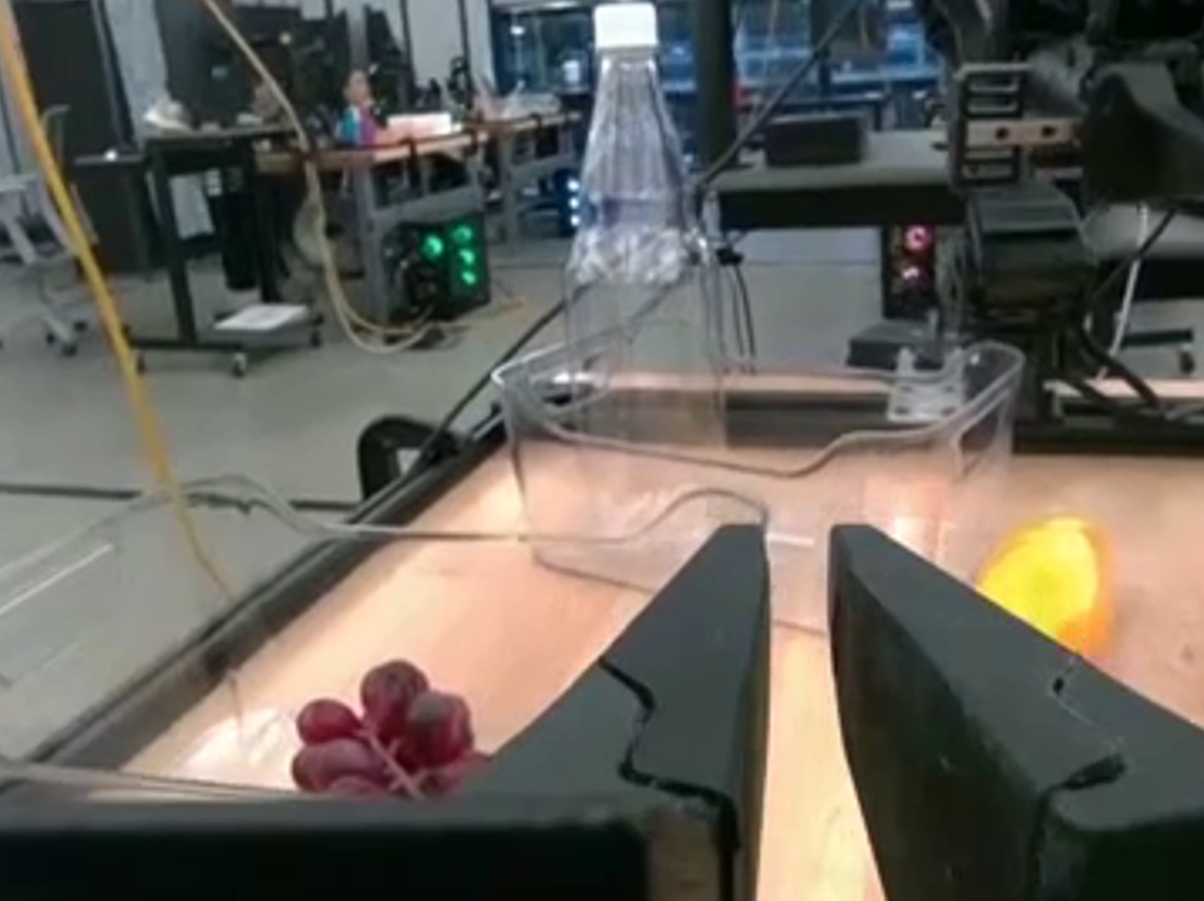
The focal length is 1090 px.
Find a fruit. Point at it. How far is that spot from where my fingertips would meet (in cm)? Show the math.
Where the fingertips would meet: pixel (789, 562), depth ≈ 11.0 cm
Fruit: pixel (1044, 579), depth ≈ 44.9 cm
Forward = object depth − fingertip depth = 44.9 − 11.0 = 33.9 cm
Right of the fingertips ≈ 13.7 cm
Down from the fingertips ≈ 6.7 cm
Distance = √(forward² + right² + down²) = √(33.9² + 13.7² + 6.7²) = 37.2 cm
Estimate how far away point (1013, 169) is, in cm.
48.1
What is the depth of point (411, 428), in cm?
73.2
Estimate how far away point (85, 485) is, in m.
3.042
